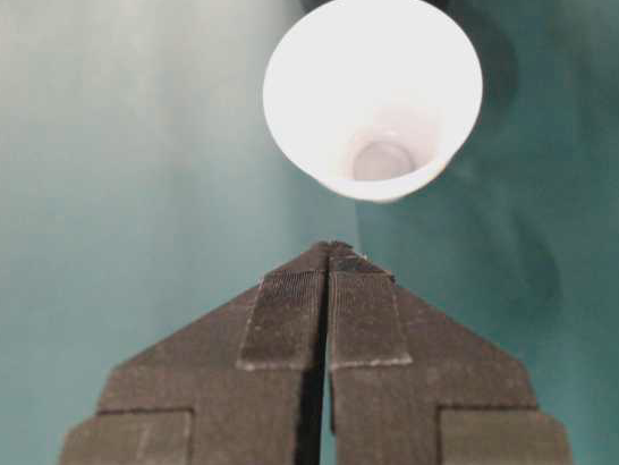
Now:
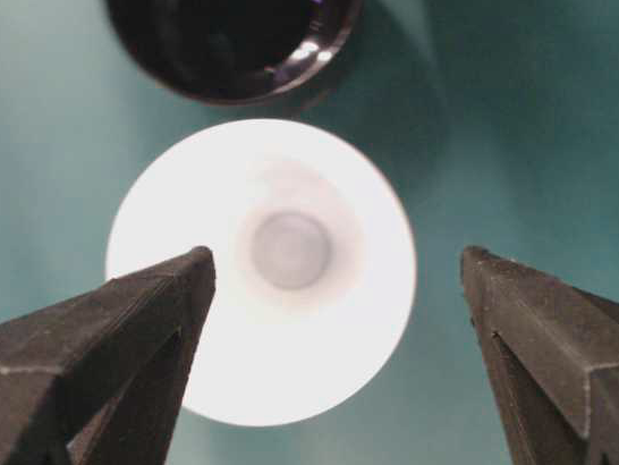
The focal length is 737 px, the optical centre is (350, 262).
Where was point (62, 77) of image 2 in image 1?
[242, 30]
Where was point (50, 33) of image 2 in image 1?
[240, 3]
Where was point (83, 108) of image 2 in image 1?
[251, 50]
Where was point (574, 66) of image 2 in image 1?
out of view
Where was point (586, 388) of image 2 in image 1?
on the gripper
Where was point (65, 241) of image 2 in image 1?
[218, 137]
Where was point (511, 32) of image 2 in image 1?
[572, 14]
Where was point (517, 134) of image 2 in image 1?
[573, 82]
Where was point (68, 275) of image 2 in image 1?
[215, 161]
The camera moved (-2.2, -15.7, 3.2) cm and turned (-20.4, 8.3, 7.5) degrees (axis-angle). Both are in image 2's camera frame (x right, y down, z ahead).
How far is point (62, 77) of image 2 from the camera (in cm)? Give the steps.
Same point in image 1: (242, 30)
Lens distortion: small
Corrected for the turn = (242, 30) rotated by (20.4, -8.3, -7.5) degrees = (36, -299)
Shift in y = -299 − 77 = -376 px
Pixels from centre = -299 − 262 = -561 px
Depth = (focal length × move down − pixels from centre × move ahead) ÷ shift = (737 × (-15.7) − (-561) × 3.2) ÷ (-376) = (-11570.9 − (-1795.2)) ÷ (-376) = -9775.7 ÷ (-376) = 26.0 cm
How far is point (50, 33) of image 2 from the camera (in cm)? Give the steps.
Same point in image 1: (240, 3)
Lens distortion: small
Corrected for the turn = (240, 3) rotated by (20.4, -8.3, -7.5) degrees = (25, -340)
Shift in y = -340 − 33 = -373 px
Pixels from centre = -340 − 262 = -602 px
Depth = (focal length × move down − pixels from centre × move ahead) ÷ shift = (737 × (-15.7) − (-602) × 3.2) ÷ (-373) = (-11570.9 − (-1926.4)) ÷ (-373) = -9644.5 ÷ (-373) = 25.9 cm
